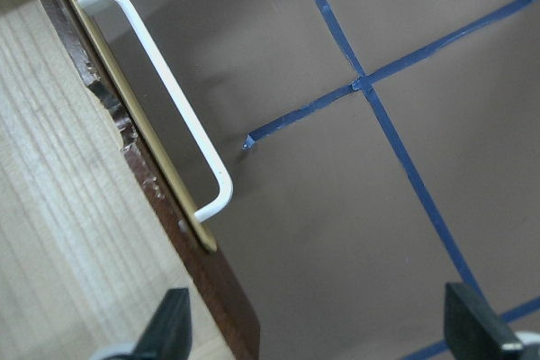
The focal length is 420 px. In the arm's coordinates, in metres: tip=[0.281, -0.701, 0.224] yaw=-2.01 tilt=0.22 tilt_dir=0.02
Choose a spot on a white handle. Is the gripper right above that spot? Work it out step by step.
White handle: pixel (98, 0)
Where the gripper would land: (322, 231)
Gap right in the image ≈ -0.144 m
Gap up in the image ≈ 0.168 m
Image right, in the arm's axes = (cos(yaw), sin(yaw)) = (cos(-2.01), sin(-2.01)) = (-0.425, -0.905)
Image up, in the arm's axes = (-sin(yaw), cos(yaw)) = (0.905, -0.425)
Move = gap right × image right + gap up × image up = -0.144 × (-0.425, -0.905) + 0.168 × (0.905, -0.425) = (0.213, 0.059) m
New position = tip + move = (0.281, -0.701) + (0.213, 0.059) = (0.494, -0.642) m
Distance to move = √(0.213² + 0.059²) = 0.221 m
Lined up (within 0.02 m)? 0.221 ≥ 0.02, so no
